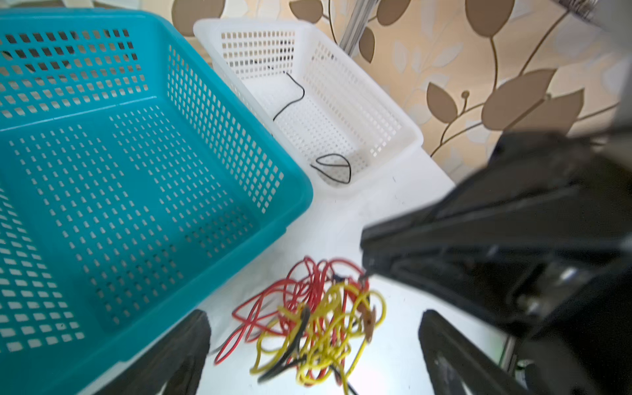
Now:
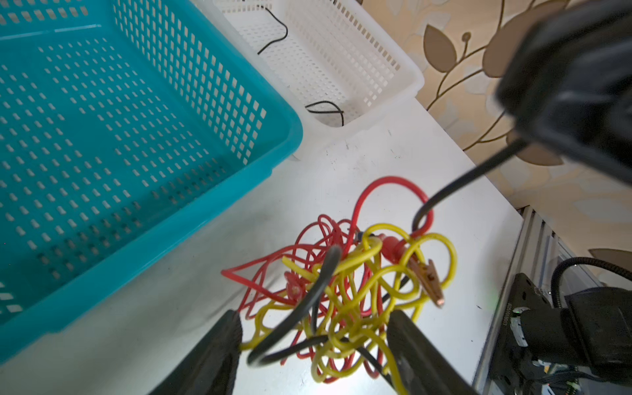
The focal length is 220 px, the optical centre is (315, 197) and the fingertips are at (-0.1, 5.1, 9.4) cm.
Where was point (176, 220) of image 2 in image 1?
[209, 271]
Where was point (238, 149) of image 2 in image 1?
[258, 200]
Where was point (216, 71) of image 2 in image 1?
[243, 137]
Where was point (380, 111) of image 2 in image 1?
[381, 171]
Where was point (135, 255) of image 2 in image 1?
[180, 303]
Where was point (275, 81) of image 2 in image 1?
[291, 150]
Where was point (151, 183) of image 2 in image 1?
[186, 228]
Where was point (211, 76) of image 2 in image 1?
[240, 142]
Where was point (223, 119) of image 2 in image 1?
[248, 176]
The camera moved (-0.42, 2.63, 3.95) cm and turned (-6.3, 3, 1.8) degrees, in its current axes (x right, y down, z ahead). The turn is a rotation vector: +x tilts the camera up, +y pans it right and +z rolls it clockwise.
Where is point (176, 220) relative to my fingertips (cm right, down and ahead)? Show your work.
In image 1: (209, 271)
Lens distortion: small, but non-square pixels can throw off triangulation
Depth by eye ~ 13.4 cm
Right of the camera = (x - centre x) * depth / focal length = (176 - 315) * 13.4 / 220 = -8.5 cm
Down from the camera = (y - centre y) * depth / focal length = (220 - 197) * 13.4 / 220 = 1.4 cm
From the fingertips = (right, down, depth) - fingertips = (-8.5, 1.4, 13.4) - (-0.1, 5.1, 9.4) = (-8.4, -3.7, 4.0) cm
Would closing now pinch that exact spot? no
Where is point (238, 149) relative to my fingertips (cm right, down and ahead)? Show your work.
In image 1: (258, 200)
Lens distortion: small, but non-square pixels can throw off triangulation
Depth by eye ~ 26.2 cm
Right of the camera ~ -9.2 cm
Down from the camera ~ -5.3 cm
From the fingertips = (right, down, depth) - fingertips = (-9.2, -5.3, 26.2) - (-0.1, 5.1, 9.4) = (-9.1, -10.4, 16.8) cm
Would closing now pinch that exact spot? no
